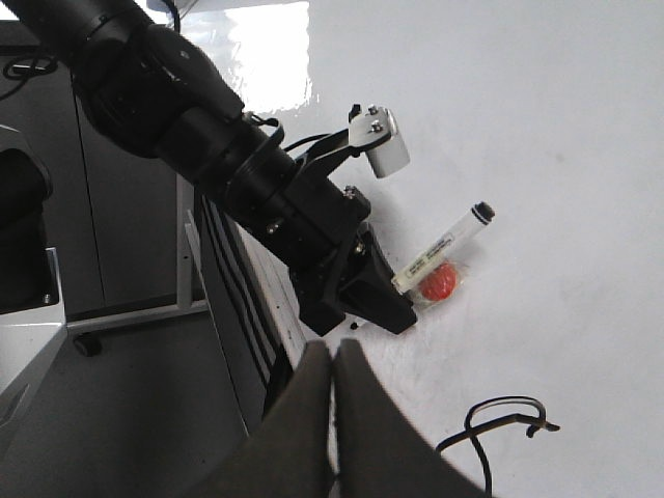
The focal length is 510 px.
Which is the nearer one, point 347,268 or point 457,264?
point 347,268

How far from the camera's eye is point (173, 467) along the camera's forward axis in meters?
1.162

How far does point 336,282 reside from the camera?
1.010ft

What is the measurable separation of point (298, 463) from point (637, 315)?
28.9 centimetres

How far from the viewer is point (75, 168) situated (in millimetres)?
979

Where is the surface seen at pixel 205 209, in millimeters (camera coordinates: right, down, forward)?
(-208, -47, 815)

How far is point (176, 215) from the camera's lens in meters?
1.147

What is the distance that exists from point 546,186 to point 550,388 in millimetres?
136

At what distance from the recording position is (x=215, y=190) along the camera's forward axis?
0.985 feet

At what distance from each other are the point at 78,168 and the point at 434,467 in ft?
3.471

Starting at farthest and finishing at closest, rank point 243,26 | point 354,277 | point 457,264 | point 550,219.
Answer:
point 243,26, point 457,264, point 550,219, point 354,277

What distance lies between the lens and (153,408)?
1243mm

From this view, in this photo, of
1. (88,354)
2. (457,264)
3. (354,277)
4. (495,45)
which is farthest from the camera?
(88,354)

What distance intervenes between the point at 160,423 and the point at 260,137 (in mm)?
1114

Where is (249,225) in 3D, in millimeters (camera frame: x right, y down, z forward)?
(-53, -8, 313)

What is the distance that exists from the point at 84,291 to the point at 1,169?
86.2 centimetres

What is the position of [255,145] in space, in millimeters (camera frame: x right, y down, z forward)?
(-47, -54, 297)

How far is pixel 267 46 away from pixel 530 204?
1.364 feet

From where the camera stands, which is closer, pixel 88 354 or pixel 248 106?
pixel 248 106

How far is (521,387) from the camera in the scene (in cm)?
31.6

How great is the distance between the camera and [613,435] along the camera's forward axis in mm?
279

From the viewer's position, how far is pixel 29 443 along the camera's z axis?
46.98 inches

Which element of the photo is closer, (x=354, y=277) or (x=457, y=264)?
(x=354, y=277)
